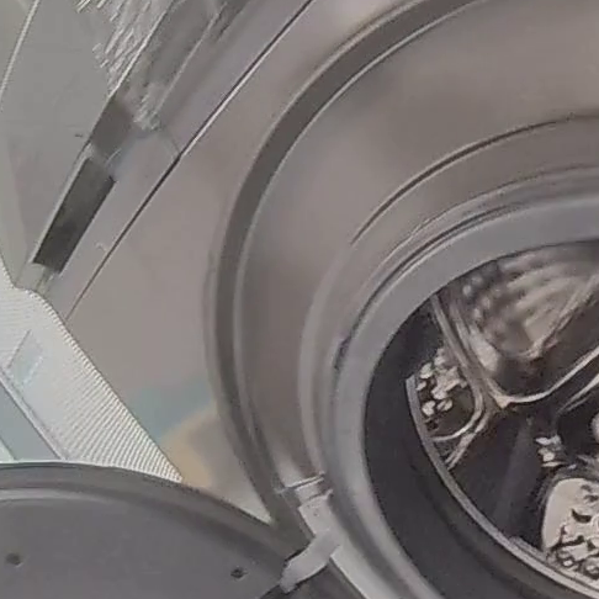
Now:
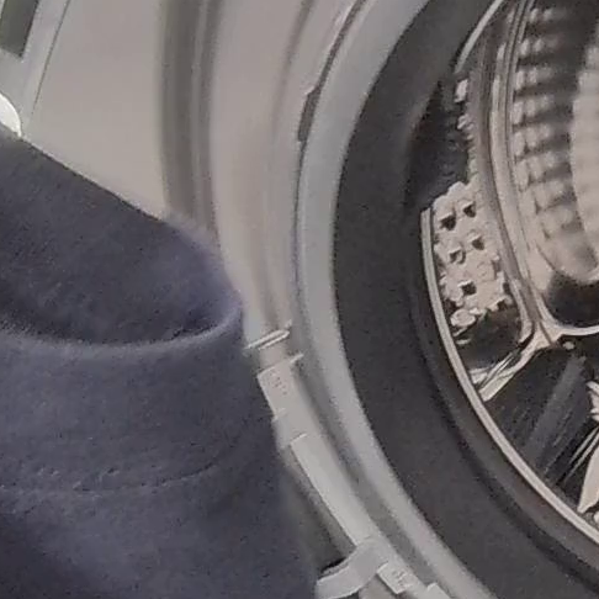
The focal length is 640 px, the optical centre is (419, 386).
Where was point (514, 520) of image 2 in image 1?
[502, 580]
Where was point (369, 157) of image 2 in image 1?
[379, 371]
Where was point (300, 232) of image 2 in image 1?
[335, 423]
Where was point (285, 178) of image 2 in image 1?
[319, 387]
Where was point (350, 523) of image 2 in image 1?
out of view
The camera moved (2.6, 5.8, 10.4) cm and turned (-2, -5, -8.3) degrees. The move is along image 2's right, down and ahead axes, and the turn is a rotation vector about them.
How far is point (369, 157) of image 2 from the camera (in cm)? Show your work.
In image 1: (379, 371)
Lens distortion: too large to triangulate
Estimated depth ≈ 20.6 cm
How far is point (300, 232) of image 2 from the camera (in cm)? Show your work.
In image 1: (335, 423)
Lens distortion: small
With the camera's turn undone = (335, 423) rotated by (2, 5, 8.3) degrees = (388, 392)
Disparity in y = 392 − 232 = 160 px
Pixels from centre = 392 − 386 = 6 px
Depth = (focal length × move down − pixels from centre × move ahead) ÷ disparity = (640 × 5.8 − 6 × 10.4) ÷ 160 = (3712 − 62.4) ÷ 160 = 3649.6 ÷ 160 = 22.8 cm
